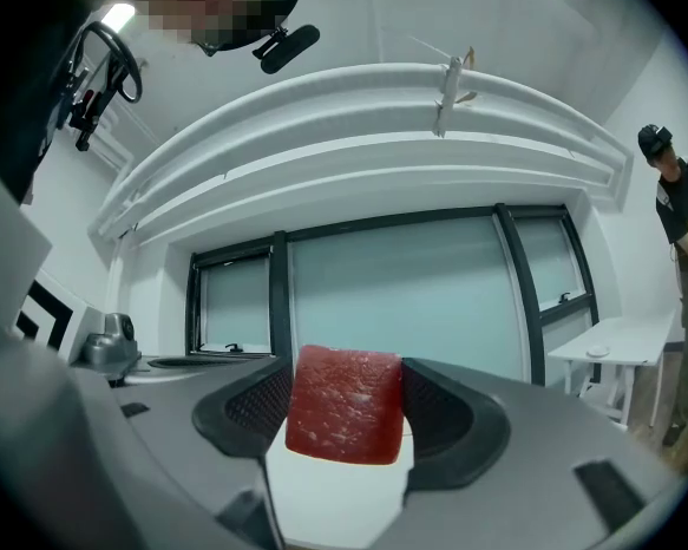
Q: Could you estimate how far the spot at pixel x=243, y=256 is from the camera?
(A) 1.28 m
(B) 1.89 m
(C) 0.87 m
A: A
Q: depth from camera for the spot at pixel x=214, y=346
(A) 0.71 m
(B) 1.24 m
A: B
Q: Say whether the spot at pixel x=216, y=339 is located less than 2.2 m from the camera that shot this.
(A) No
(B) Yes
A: B
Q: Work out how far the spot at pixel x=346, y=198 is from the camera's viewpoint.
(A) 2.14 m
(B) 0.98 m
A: B
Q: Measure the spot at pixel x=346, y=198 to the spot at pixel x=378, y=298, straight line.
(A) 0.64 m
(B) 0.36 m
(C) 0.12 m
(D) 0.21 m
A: A
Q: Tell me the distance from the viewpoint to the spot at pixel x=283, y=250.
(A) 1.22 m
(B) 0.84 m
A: A
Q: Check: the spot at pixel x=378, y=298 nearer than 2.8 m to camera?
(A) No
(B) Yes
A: B
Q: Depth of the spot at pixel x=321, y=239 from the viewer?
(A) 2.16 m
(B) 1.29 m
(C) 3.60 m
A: B
